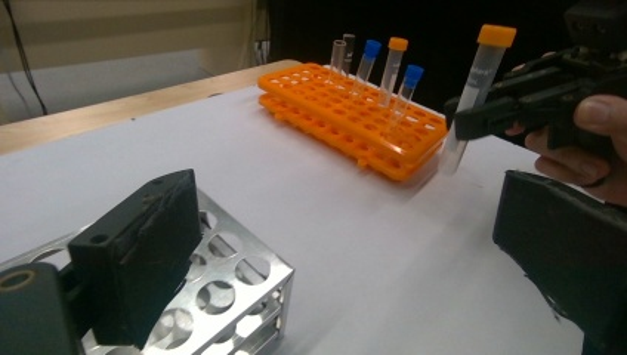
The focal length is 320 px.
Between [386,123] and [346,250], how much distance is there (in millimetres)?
173

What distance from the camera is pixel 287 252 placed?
0.906 ft

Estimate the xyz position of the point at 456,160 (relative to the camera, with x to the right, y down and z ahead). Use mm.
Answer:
(110, -13, 247)

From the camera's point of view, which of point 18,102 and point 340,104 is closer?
point 340,104

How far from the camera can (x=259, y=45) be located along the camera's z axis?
1.820 metres

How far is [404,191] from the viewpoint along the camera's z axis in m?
0.364

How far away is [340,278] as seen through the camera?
0.263 metres

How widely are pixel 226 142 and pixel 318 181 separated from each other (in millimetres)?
126

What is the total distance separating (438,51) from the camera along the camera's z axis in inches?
41.92

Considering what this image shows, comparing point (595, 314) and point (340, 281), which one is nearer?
point (595, 314)

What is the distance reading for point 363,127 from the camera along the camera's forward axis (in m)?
0.366

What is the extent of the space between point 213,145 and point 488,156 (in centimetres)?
37.3

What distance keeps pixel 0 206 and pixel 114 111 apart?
0.215 meters

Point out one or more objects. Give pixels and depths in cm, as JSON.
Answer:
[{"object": "orange cap", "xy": [497, 36], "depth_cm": 20.7}]

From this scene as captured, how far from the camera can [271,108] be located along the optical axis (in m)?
0.440

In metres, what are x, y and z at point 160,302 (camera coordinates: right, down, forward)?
(-0.035, 0.029, 0.074)

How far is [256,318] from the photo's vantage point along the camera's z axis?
0.598ft

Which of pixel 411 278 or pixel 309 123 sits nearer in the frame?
pixel 411 278
